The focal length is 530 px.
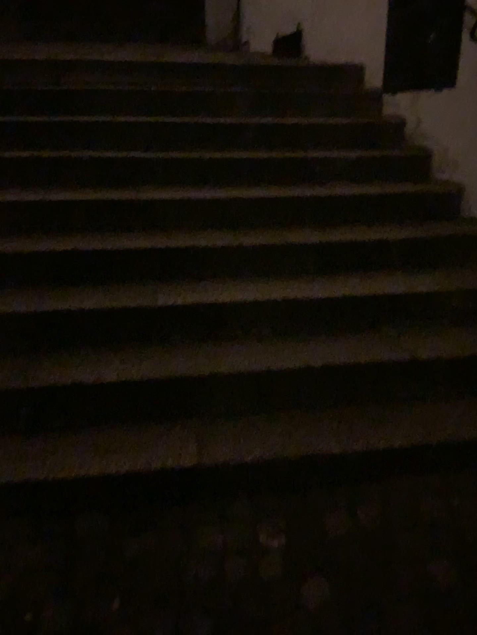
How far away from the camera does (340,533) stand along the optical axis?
61.9 inches

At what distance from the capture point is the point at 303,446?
1.80 metres

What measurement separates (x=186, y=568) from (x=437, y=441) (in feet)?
3.15

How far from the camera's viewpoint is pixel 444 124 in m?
2.82

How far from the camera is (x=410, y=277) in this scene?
7.79 ft

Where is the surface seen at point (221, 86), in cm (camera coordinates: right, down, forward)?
(-10, -141, 333)

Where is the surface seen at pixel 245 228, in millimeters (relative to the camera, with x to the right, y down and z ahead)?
(40, -384, 2459)

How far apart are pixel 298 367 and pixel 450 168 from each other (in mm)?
1588

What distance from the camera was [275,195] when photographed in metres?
2.67

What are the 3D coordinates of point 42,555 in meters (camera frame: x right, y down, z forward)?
(-0.55, 0.69, 1.48)

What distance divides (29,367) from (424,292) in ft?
5.48

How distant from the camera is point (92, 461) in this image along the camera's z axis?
5.50 feet

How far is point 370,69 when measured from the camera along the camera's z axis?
3613 mm

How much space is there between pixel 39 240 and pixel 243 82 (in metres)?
1.74

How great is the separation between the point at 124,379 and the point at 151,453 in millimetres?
295

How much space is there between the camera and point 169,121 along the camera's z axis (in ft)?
10.5

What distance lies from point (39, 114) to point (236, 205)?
1.42m

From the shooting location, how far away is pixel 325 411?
76.9 inches
